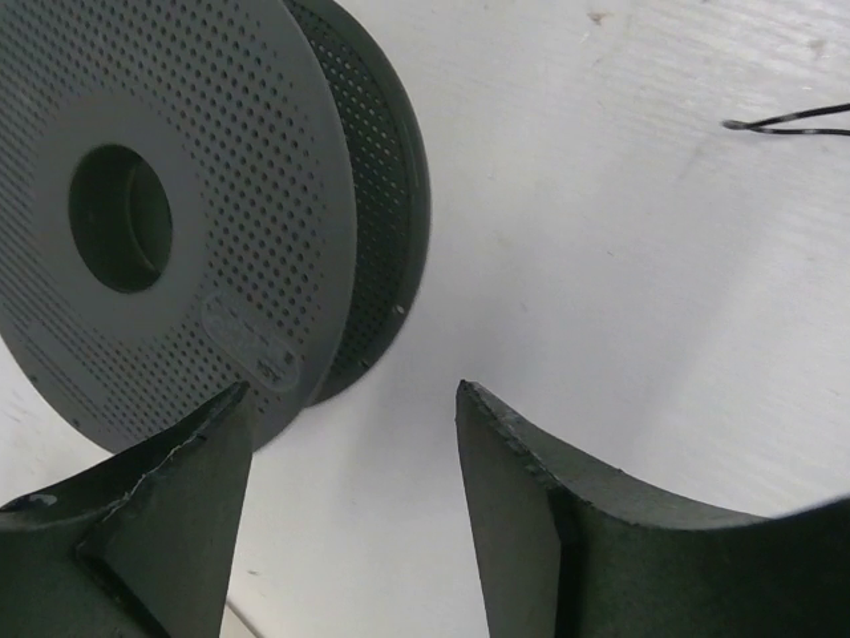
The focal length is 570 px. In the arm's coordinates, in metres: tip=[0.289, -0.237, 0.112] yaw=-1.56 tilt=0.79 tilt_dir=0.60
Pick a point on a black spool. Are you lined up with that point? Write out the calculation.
Black spool: pixel (190, 169)
Where the gripper would land if lowered straight down: (469, 333)
Gap right in the image ≈ -0.072 m
Gap up in the image ≈ 0.062 m
Image right, in the arm's axes = (cos(yaw), sin(yaw)) = (cos(-1.56), sin(-1.56)) = (0.011, -1.000)
Image up, in the arm's axes = (-sin(yaw), cos(yaw)) = (1.000, 0.011)
Move = gap right * image right + gap up * image up = -0.072 * (0.011, -1.000) + 0.062 * (1.000, 0.011) = (0.061, 0.073) m
Goal = tip + move = (0.289, -0.237) + (0.061, 0.073) = (0.350, -0.164) m
Distance to move = sqrt(0.061^2 + 0.073^2) = 0.095 m
Lined up (within 0.02 m)? 0.095 >= 0.02, so no
